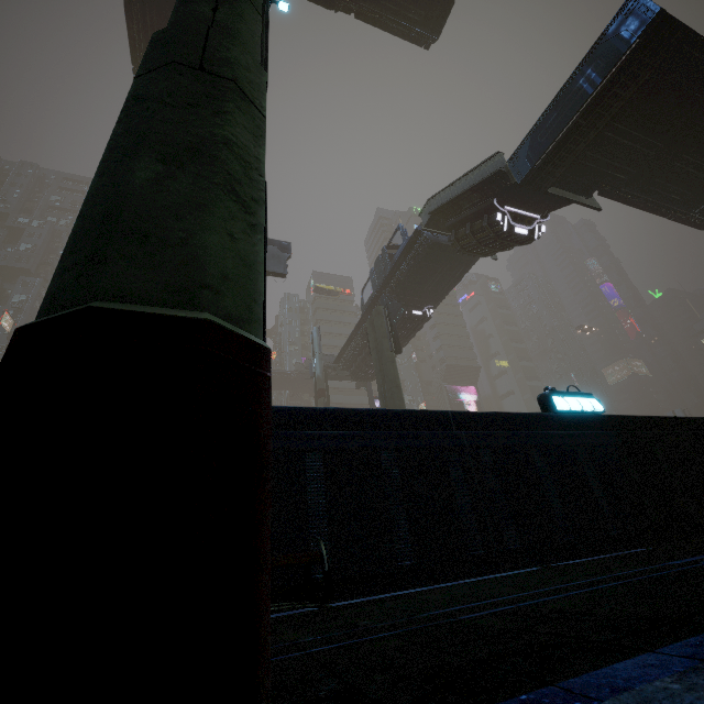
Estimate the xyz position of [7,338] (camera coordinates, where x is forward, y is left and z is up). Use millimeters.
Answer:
(50844, 49811, 1986)

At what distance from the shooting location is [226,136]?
182cm

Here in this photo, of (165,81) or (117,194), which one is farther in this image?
(165,81)

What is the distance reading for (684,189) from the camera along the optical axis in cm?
1741

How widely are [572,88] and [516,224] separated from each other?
5889 millimetres

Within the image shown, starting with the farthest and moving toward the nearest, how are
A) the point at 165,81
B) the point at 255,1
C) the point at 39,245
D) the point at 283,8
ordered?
the point at 39,245
the point at 283,8
the point at 255,1
the point at 165,81

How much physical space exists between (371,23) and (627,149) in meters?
18.0

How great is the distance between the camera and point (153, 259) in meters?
1.30

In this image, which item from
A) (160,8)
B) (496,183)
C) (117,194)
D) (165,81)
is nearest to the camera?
(117,194)

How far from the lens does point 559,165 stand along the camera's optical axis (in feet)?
48.5

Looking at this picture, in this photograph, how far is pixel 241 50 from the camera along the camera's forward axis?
2.40 m

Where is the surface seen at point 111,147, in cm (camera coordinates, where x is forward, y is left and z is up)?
(168, 115, 98)

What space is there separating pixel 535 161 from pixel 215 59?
16.2 metres

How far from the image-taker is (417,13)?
21969 millimetres

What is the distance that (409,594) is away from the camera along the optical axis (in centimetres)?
319

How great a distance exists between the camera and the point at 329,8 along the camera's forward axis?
21.3 metres

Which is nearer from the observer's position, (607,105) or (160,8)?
(607,105)

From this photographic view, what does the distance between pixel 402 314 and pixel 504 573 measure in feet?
74.6

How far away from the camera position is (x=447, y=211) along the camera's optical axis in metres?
20.4

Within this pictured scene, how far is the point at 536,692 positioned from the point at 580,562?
13.3ft

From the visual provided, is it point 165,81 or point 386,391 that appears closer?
point 165,81

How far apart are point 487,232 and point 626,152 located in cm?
623

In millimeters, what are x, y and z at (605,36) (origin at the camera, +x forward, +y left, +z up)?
(12156, -8756, 10884)
